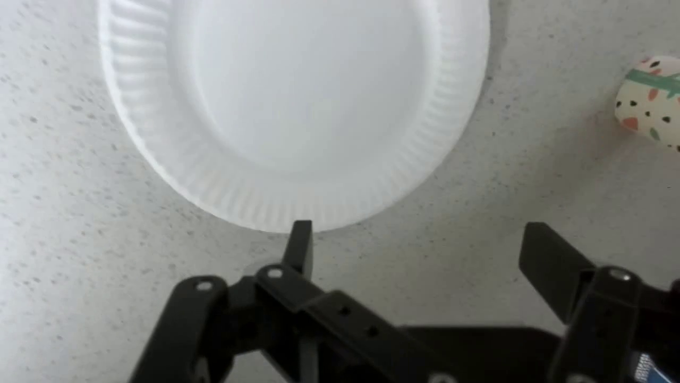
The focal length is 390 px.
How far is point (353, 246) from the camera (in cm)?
32.6
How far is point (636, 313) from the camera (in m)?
0.092
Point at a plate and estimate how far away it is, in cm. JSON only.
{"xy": [297, 106], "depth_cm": 25.1}
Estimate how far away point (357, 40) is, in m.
0.239
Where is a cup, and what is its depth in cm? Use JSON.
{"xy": [651, 103], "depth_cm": 29.3}
